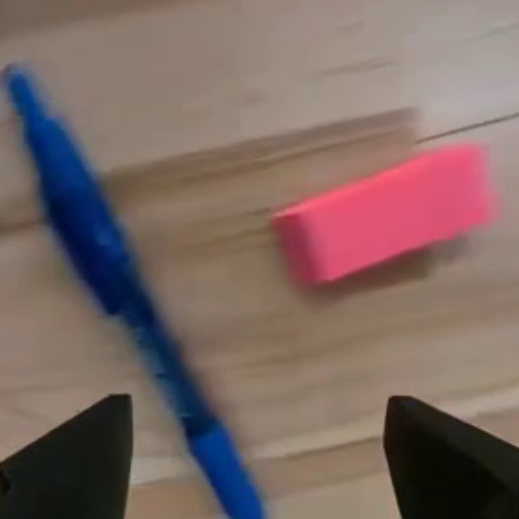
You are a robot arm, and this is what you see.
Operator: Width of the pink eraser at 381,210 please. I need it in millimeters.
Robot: 22 millimeters
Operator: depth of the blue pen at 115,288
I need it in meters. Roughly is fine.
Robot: 0.16 meters
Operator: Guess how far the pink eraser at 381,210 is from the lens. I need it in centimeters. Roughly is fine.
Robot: 15 centimeters
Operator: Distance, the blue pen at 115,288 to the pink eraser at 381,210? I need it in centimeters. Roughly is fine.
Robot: 7 centimeters
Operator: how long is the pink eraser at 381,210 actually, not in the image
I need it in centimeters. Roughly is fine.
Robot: 6 centimeters
